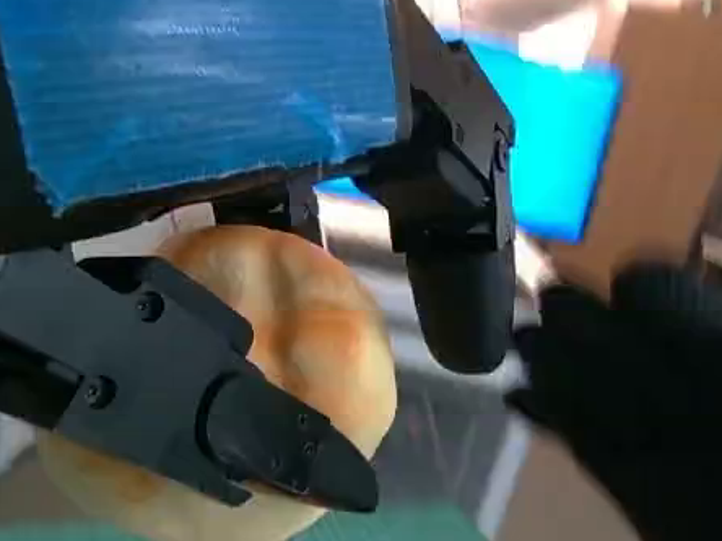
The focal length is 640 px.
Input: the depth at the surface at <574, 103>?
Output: The distance between the lens and the surface at <574, 103> is 119.4 cm.
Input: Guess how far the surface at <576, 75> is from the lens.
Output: In this image, the depth of the surface at <576, 75> is roughly 118.5 cm.
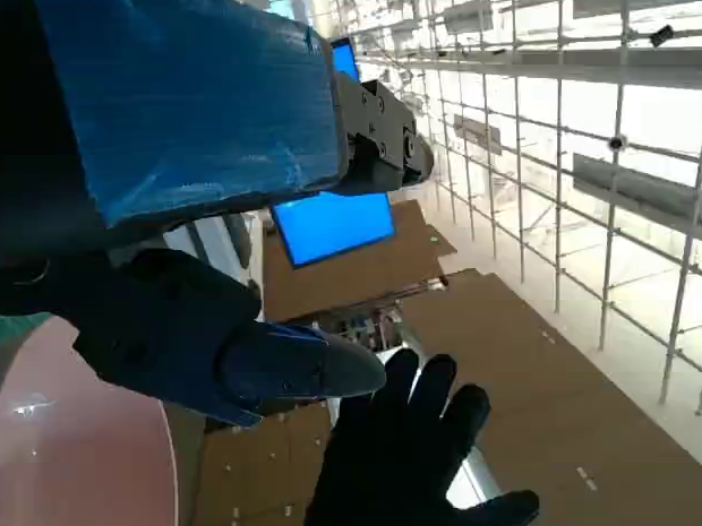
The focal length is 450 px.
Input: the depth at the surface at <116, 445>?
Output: The distance between the lens and the surface at <116, 445> is 30.6 cm.
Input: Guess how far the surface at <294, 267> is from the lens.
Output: In this image, the depth of the surface at <294, 267> is roughly 133.4 cm.
